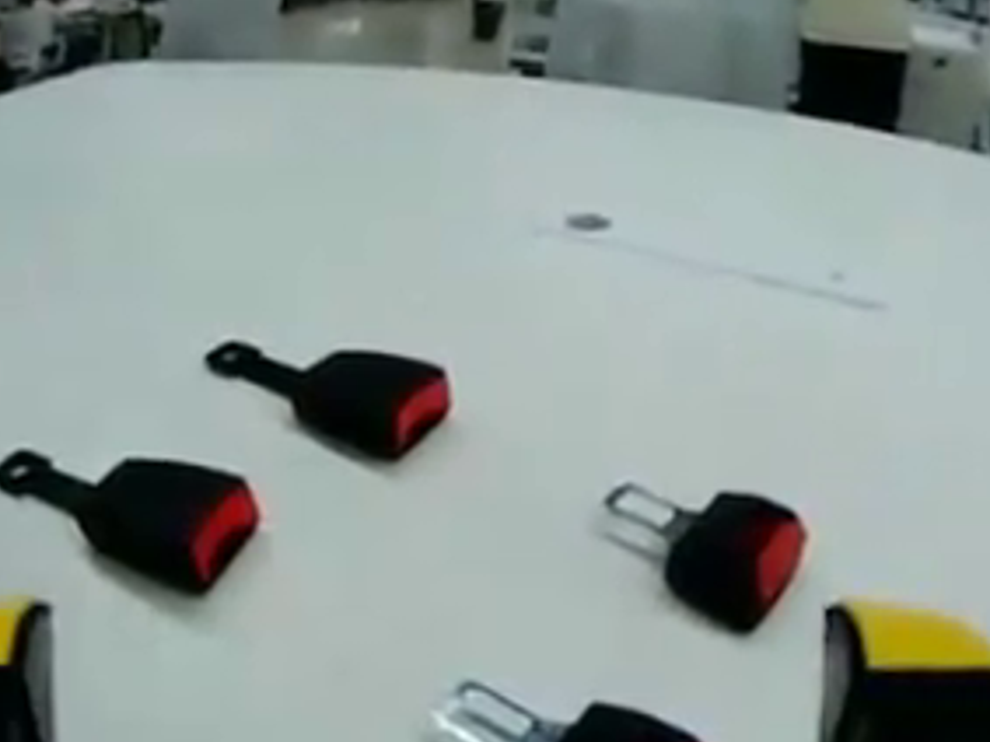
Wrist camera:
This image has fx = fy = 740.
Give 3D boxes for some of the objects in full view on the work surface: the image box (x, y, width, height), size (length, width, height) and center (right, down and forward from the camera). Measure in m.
- black red seat belt buckle: [605, 483, 203, 151]; [0.091, 0.045, 0.030]; [0.079, 0.070, 0.289] m

